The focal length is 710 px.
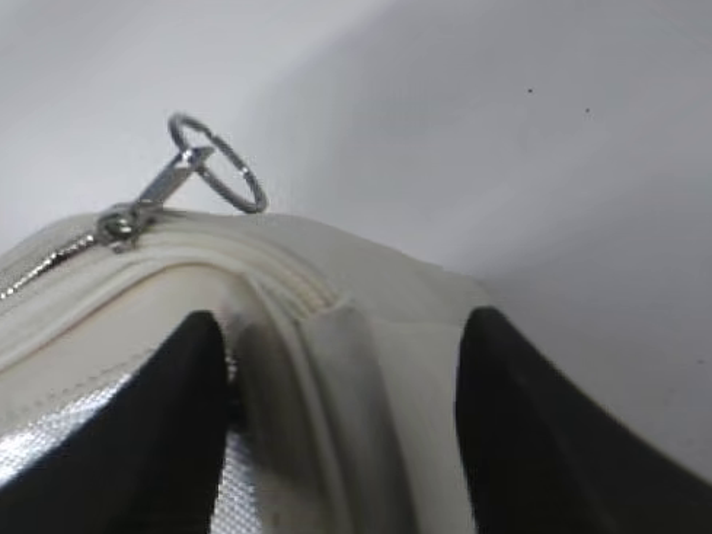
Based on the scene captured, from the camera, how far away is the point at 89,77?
289 millimetres

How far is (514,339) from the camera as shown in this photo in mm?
106

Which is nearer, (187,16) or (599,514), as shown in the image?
(599,514)

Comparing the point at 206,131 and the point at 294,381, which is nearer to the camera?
the point at 294,381

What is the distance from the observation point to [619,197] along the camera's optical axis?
19.2 centimetres

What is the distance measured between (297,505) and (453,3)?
16.6 centimetres

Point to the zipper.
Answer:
(58, 256)

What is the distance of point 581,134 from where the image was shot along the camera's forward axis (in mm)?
199

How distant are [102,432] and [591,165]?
0.505ft

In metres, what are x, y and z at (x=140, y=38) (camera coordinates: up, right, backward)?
(0.091, -0.086, -0.280)

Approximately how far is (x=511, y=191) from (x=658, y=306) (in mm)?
50

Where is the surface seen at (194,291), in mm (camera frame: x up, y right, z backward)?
(-4, -27, -119)

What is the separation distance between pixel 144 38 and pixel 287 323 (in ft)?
0.679

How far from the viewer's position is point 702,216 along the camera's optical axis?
0.182 meters

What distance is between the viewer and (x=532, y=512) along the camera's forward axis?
0.281 feet

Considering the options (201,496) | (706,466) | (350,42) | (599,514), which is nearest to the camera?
(599,514)

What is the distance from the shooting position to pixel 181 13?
27.2 cm

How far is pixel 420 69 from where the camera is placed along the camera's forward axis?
0.224 meters
